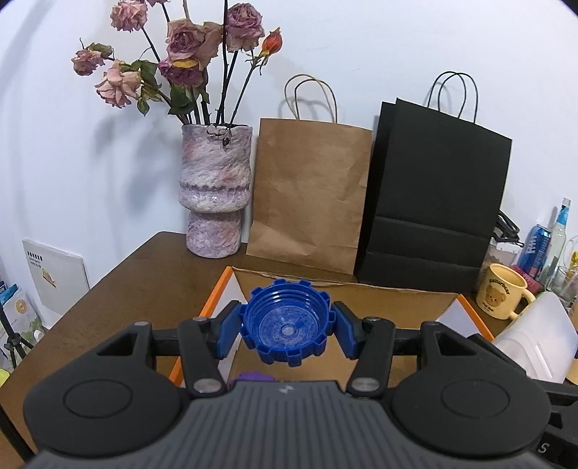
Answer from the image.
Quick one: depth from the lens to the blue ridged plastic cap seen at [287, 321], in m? 0.144 meters
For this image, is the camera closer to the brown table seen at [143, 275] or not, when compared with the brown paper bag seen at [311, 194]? yes
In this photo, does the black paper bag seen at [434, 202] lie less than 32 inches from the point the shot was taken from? yes
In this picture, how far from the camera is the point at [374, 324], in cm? 10.2 centimeters
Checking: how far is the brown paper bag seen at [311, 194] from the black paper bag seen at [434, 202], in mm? 214 millimeters
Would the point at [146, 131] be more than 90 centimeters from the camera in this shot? no
